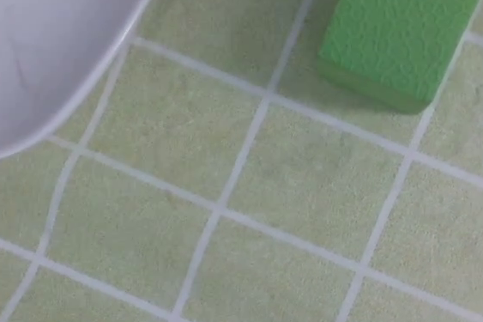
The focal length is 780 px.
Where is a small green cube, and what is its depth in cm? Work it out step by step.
Position in the image: (408, 2)
Endpoints: (339, 2), (453, 51)
Span in the image = sqrt((453 - 339)**2 + (51 - 2)**2) = 124 px
Actual span ~ 3.4 cm
Depth = focal length * actual span / span in the image = 780 * 3.4 / 124 = 21.4 cm
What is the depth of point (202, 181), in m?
0.250
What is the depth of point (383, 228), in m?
0.246
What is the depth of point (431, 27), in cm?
21.0
